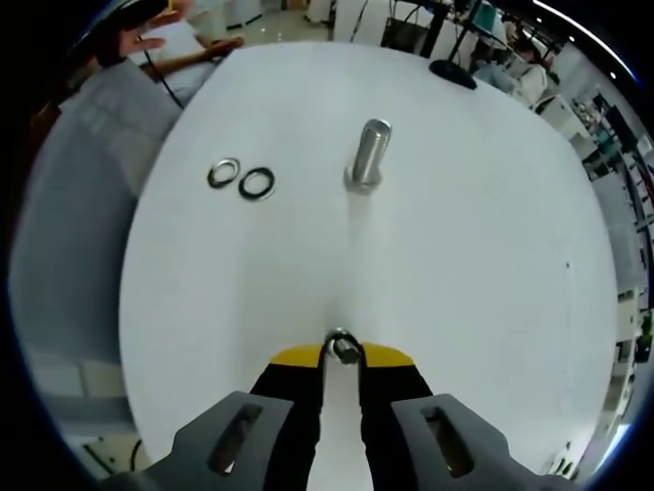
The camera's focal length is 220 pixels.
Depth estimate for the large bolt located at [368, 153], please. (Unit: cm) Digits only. 14.1
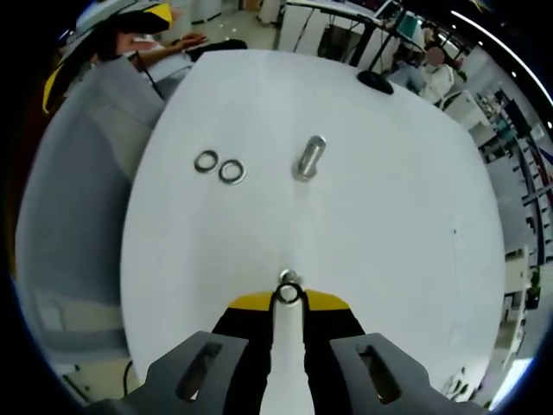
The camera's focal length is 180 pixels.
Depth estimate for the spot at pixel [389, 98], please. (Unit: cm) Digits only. 34.8
